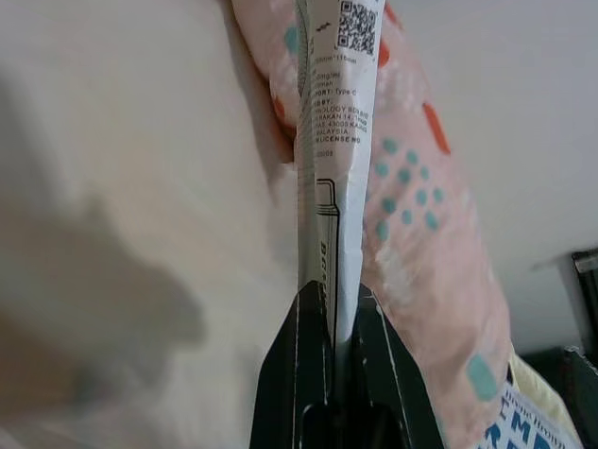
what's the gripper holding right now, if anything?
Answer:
it's gripping a thin white strip or wrapper with printed text and a qr code on it.
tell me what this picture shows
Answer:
a black gripper holds a printed white wrapper with a qr code over a pale surface, next to a pink cushion-like piece of fabric with teal and orange-red spots.
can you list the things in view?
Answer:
black gripper, printed white wrapper, pink patterned fabric, pale surface, dark objects at the right edge, something with blue lettering
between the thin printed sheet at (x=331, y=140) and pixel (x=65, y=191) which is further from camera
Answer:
pixel (x=65, y=191)
